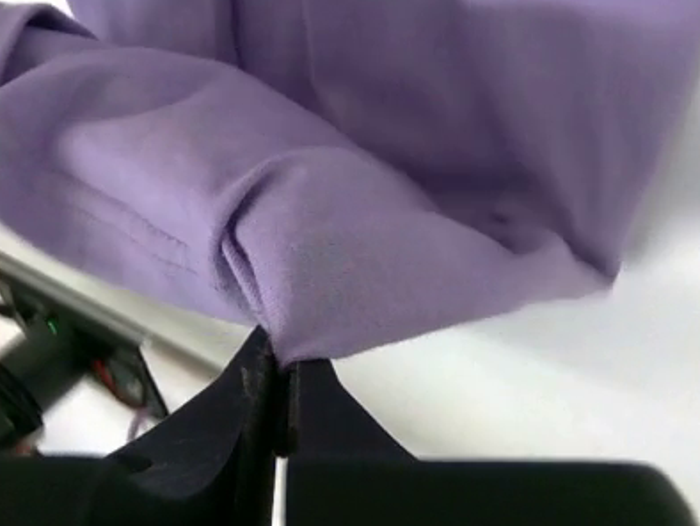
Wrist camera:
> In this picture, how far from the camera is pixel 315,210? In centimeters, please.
14.2 cm
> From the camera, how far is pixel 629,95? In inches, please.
7.1 in
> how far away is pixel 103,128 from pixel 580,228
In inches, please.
5.3 in
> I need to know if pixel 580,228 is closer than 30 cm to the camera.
Yep
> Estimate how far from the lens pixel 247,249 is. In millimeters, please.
140 mm
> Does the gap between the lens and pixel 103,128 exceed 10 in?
Nope
